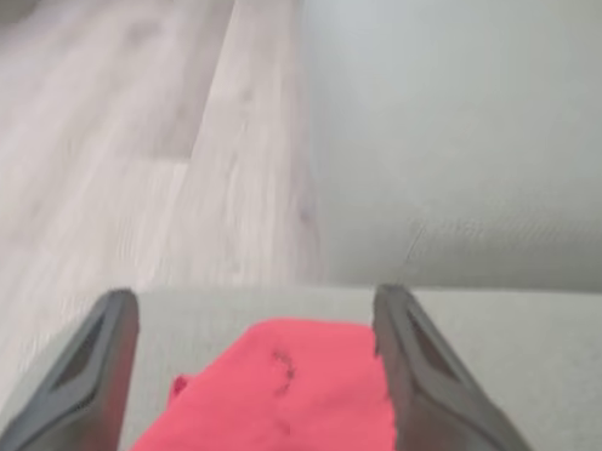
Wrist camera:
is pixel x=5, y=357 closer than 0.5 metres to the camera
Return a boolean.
False

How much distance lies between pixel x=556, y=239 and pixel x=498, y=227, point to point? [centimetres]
About 4.9 centimetres

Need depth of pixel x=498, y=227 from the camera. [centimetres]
About 52.3 centimetres

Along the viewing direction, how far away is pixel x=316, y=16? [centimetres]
About 116.7 centimetres

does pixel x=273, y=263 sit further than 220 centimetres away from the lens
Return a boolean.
False

